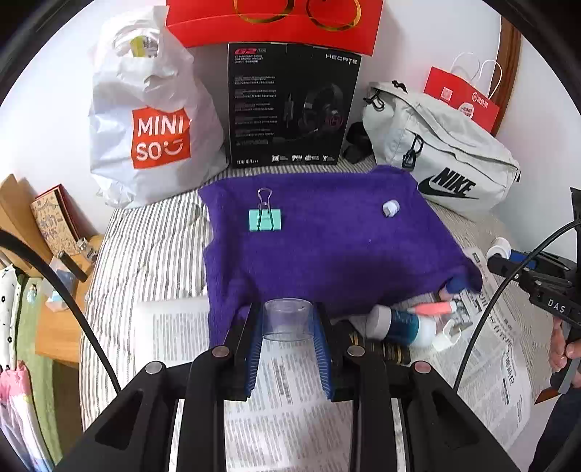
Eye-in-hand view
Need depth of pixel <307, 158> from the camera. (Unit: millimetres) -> 399 mm
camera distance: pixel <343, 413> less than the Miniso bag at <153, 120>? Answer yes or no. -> yes
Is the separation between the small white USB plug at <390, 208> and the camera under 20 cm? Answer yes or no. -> no
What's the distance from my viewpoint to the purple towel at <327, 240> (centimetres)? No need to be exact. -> 29 cm
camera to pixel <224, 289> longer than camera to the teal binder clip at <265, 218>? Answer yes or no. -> no
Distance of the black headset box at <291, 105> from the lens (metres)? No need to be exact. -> 0.31 m
